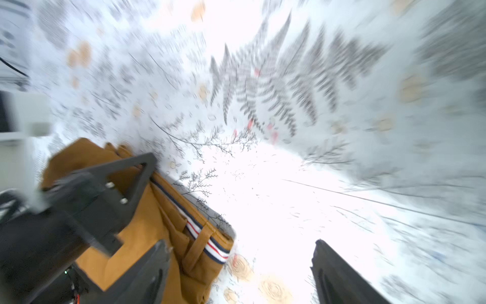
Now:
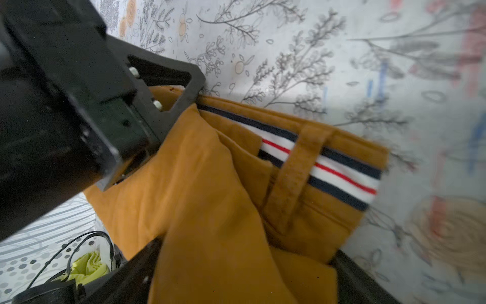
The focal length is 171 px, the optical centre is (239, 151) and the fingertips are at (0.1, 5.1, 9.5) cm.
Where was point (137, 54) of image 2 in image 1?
[113, 169]
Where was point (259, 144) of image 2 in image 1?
[184, 224]
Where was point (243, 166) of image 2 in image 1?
[175, 238]
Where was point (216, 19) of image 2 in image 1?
[161, 127]
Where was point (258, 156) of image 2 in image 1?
[183, 232]
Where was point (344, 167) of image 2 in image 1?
[217, 247]
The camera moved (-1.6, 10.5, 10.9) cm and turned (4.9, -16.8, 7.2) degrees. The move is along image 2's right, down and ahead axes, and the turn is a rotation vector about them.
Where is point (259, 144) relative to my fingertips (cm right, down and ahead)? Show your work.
In image 1: (184, 224)
Lens distortion: small, but non-square pixels can throw off triangulation
Depth ≈ 10.4 cm
Right of the camera = (x - centre x) × depth / focal length = (259 - 239) × 10.4 / 171 = 1.2 cm
Down from the camera = (y - centre y) × depth / focal length = (144 - 151) × 10.4 / 171 = -0.4 cm
From the fingertips = (right, down, depth) - fingertips = (1.2, -0.4, 10.4) - (0.1, 5.1, 9.5) = (1.1, -5.5, 0.9) cm
Between the fingers? no
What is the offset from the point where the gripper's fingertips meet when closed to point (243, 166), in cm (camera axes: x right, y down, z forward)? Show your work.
In image 1: (175, 238)
Lens distortion: small, but non-square pixels can throw off triangulation
Depth ≈ 9.9 cm
Right of the camera = (x - centre x) × depth / focal length = (243 - 239) × 9.9 / 171 = 0.2 cm
Down from the camera = (y - centre y) × depth / focal length = (166 - 151) × 9.9 / 171 = 0.9 cm
From the fingertips = (right, down, depth) - fingertips = (0.2, 0.9, 9.9) - (0.1, 5.1, 9.5) = (0.1, -4.2, 0.4) cm
Between the fingers? no
